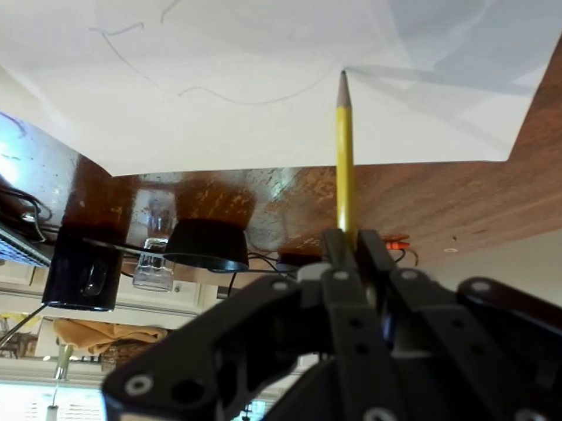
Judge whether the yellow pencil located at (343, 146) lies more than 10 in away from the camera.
no
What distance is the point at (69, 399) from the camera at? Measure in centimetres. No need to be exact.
I'd estimate 202 cm.
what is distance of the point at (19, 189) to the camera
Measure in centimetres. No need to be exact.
It's 39 cm away.
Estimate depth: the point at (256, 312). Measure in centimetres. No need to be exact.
The camera is 11 cm from the point at (256, 312).
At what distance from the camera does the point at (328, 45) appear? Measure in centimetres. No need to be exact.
17 cm, roughly.
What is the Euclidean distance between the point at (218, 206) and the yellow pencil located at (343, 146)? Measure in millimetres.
roughly 231 mm
